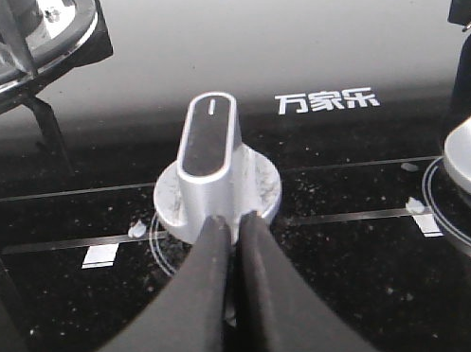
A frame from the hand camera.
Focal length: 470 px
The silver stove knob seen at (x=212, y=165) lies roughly 2.3 centimetres from the fingertips.
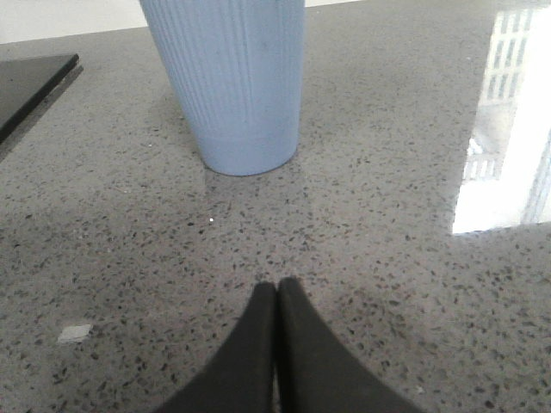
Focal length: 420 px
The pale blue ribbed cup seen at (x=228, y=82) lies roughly 11.2 centimetres from the fingertips.
